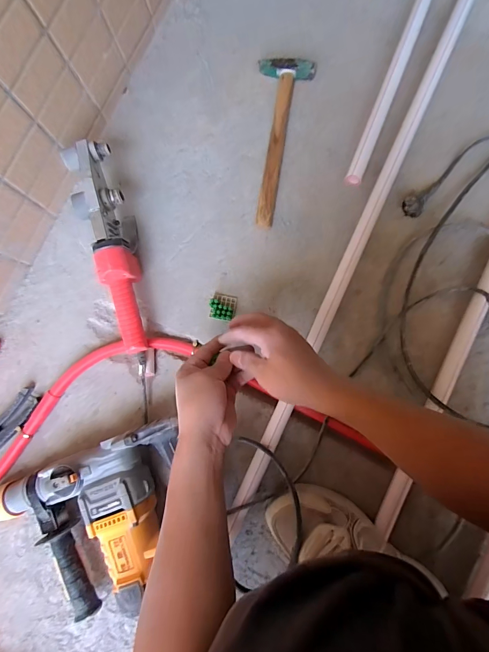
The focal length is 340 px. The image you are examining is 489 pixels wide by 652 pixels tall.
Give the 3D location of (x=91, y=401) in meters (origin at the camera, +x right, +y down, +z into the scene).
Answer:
(-0.259, 0.129, 0.581)

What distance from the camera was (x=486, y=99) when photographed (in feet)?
1.933

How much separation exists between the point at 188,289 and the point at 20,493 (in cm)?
40.5

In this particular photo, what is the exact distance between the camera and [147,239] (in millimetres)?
595

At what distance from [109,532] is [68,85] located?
66.2cm

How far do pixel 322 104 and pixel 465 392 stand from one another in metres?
0.541

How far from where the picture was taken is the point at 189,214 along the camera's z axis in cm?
59.6

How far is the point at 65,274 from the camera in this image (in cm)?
60.7

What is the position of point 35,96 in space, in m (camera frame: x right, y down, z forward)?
(-0.296, -0.324, 0.484)

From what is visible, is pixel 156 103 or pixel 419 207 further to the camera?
pixel 156 103

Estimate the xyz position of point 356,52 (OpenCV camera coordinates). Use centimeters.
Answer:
(19.9, -48.7, 60.8)

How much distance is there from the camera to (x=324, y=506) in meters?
0.490

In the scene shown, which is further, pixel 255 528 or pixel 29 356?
pixel 29 356

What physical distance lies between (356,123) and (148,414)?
608 millimetres

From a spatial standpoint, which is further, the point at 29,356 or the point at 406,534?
the point at 29,356

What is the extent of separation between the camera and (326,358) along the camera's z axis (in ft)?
1.807

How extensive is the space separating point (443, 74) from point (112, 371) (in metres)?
0.741

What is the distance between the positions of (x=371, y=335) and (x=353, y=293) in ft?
0.248

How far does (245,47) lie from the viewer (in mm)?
639

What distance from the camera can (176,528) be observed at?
333mm

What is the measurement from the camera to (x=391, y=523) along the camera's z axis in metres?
0.499
